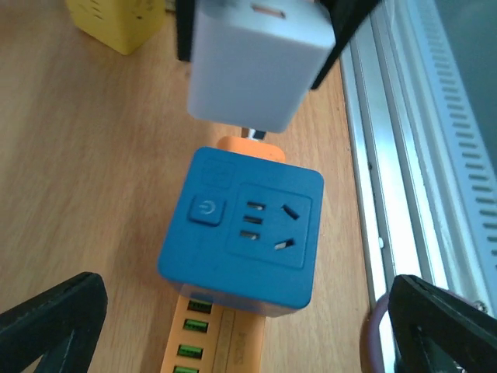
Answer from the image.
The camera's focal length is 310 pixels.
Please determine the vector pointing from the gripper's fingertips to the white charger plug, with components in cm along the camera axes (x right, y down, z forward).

(0.5, -8.1, 1.2)

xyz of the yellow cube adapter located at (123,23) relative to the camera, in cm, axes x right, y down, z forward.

(-9.7, -12.6, 23.7)

